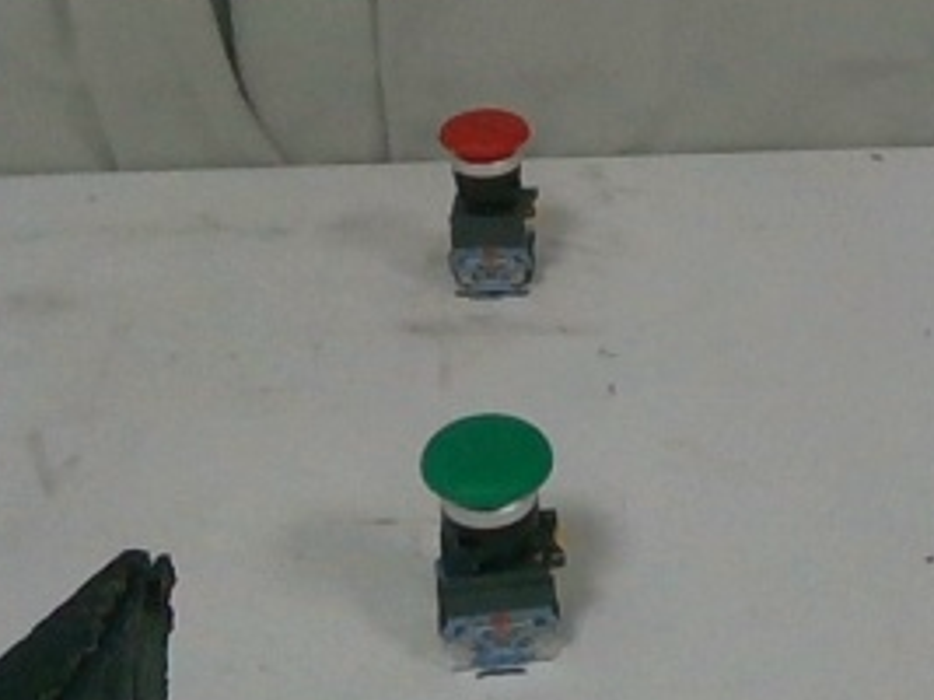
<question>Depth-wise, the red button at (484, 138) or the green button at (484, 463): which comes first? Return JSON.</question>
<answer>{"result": "green button"}</answer>
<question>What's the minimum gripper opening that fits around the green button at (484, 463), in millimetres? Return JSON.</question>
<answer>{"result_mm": 37}</answer>
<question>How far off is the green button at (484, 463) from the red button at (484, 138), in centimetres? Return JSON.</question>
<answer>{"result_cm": 21.2}</answer>
